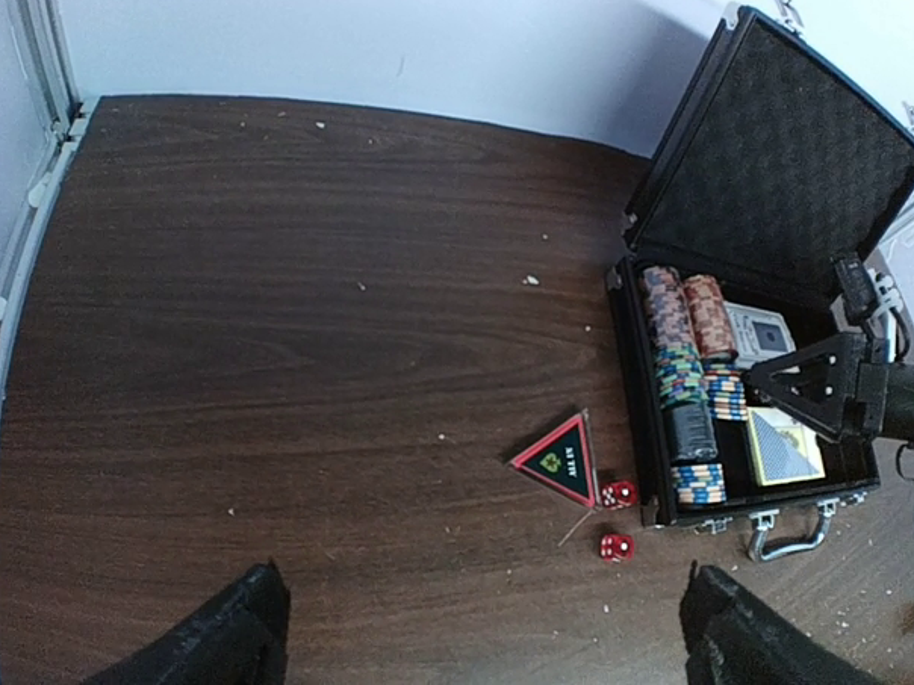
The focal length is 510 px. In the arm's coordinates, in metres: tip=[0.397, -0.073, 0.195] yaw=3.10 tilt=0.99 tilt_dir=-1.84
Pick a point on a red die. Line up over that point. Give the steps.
Red die: at (616, 548)
Where the gripper would land: (372, 598)
Error right in the picture ≈ 0.147 m
Error up in the picture ≈ 0.032 m
Picture right, in the arm's axes = (cos(yaw), sin(yaw)) = (cos(3.10), sin(3.10)) = (-0.999, 0.042)
Picture up, in the arm's axes = (-sin(yaw), cos(yaw)) = (-0.042, -0.999)
Move = error right · picture right + error up · picture up = 0.147 · (-0.999, 0.042) + 0.032 · (-0.042, -0.999) = (-0.148, -0.026) m
Goal = tip + move = (0.397, -0.073) + (-0.148, -0.026) = (0.249, -0.099) m
Distance to move = √((-0.148)² + (-0.026)²) = 0.150 m
Lined up before moving (within 0.02 m)? 0.150 ≥ 0.02, so no
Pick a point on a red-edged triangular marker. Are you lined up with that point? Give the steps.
Red-edged triangular marker: at (556, 461)
Where the gripper would land: (372, 598)
Error right in the picture ≈ 0.108 m
Error up in the picture ≈ 0.089 m
Picture right, in the arm's axes = (cos(yaw), sin(yaw)) = (cos(3.10), sin(3.10)) = (-0.999, 0.042)
Picture up, in the arm's axes = (-sin(yaw), cos(yaw)) = (-0.042, -0.999)
Move = error right · picture right + error up · picture up = 0.108 · (-0.999, 0.042) + 0.089 · (-0.042, -0.999) = (-0.112, -0.084) m
Goal = tip + move = (0.397, -0.073) + (-0.112, -0.084) = (0.285, -0.157) m
Distance to move = √((-0.112)² + (-0.084)²) = 0.140 m
Lined up (within 0.02 m)? 0.140 ≥ 0.02, so no
